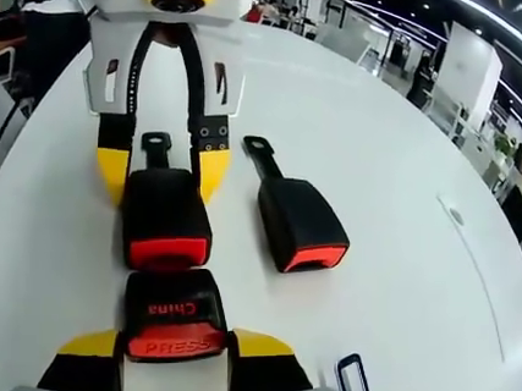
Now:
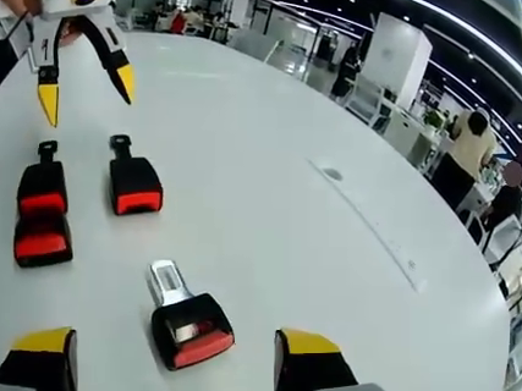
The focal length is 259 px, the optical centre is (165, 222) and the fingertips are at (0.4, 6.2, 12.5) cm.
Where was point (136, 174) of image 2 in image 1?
[309, 213]
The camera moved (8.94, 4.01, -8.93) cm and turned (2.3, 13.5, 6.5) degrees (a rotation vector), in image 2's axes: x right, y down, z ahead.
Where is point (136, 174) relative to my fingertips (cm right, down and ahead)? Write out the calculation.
In image 1: (309, 213)
Lens distortion: too large to triangulate
Estimated depth ≈ 26.4 cm
Right of the camera = (x - centre x) · depth / focal length = (136 - 165) · 26.4 / 259 = -3.0 cm
Down from the camera = (y - centre y) · depth / focal length = (174 - 222) · 26.4 / 259 = -4.9 cm
Offset = (right, down, depth) - fingertips = (-3.0, -4.9, 26.4) - (0.4, 6.2, 12.5) = (-3.4, -11.1, 13.9) cm
Between the fingers? no
